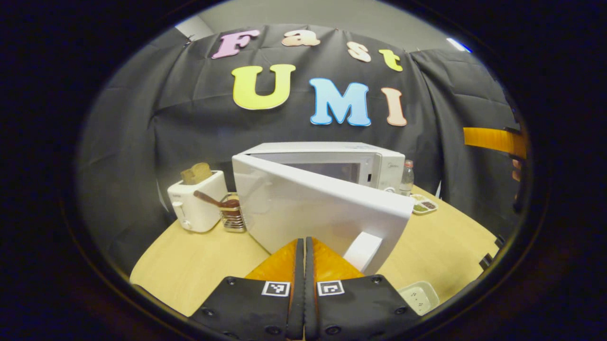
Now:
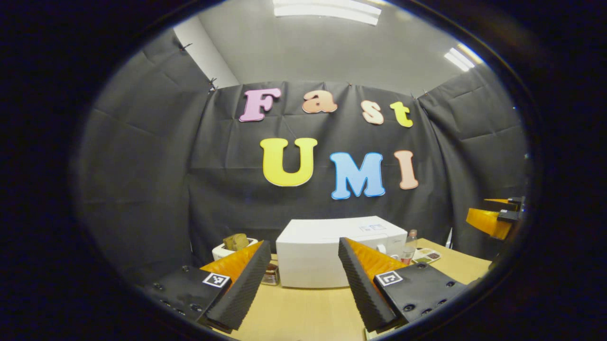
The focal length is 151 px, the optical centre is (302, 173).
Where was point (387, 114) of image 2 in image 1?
[375, 56]
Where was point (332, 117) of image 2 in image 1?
[314, 50]
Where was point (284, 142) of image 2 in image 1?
[258, 68]
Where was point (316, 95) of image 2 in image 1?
[297, 33]
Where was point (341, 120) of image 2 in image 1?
[324, 53]
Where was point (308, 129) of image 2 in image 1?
[287, 58]
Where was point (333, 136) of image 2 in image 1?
[314, 65]
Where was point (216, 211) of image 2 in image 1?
[183, 148]
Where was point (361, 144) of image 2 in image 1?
[345, 75]
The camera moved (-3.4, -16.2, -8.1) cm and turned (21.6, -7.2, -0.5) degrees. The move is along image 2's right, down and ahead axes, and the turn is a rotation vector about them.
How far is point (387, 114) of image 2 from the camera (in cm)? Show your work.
Match in image 1: (375, 56)
Lens distortion: too large to triangulate
Depth by eye: about 103.7 cm
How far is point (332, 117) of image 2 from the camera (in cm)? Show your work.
Match in image 1: (314, 50)
Lens distortion: too large to triangulate
Depth by eye: about 102.8 cm
